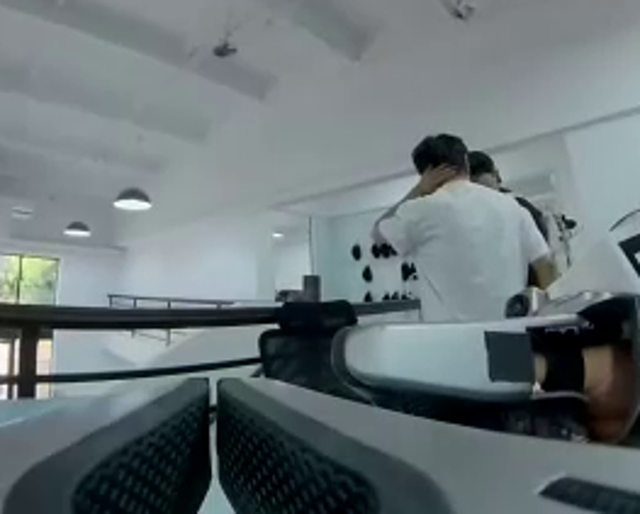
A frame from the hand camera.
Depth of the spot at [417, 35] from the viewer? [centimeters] around 333.5 cm
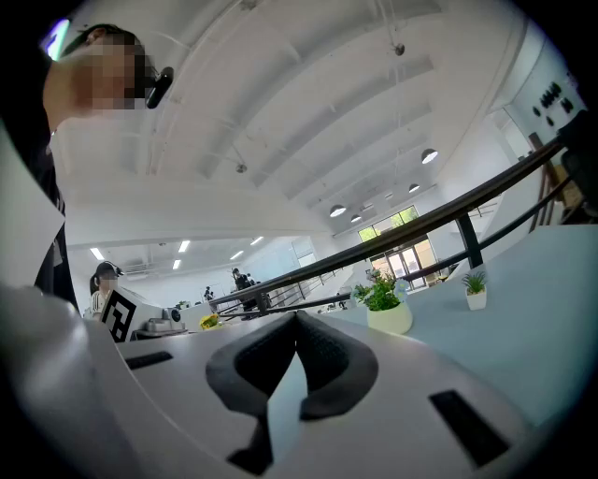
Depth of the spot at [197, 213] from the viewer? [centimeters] around 229.7 cm
